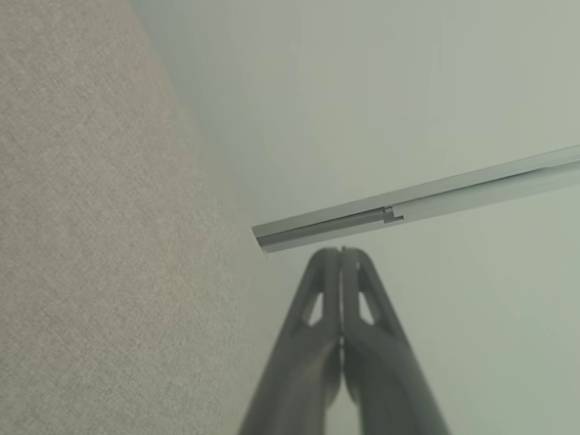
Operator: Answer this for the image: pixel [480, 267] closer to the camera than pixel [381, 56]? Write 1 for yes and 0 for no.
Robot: 0
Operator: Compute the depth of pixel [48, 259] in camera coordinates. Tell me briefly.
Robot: Maybe 23.5 centimetres.
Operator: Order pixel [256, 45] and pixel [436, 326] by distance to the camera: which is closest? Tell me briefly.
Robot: Closer: pixel [256, 45]
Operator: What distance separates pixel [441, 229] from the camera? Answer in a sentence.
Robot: The depth is 84.3 centimetres.
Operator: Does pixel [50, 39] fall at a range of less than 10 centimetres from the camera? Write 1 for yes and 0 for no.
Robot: 0
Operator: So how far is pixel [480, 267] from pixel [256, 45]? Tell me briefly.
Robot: 57.0 centimetres or so.
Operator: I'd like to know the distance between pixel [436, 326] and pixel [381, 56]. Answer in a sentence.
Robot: It's about 58.0 centimetres.
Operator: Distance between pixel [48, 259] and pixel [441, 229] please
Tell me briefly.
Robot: Estimated: 72.1 centimetres.
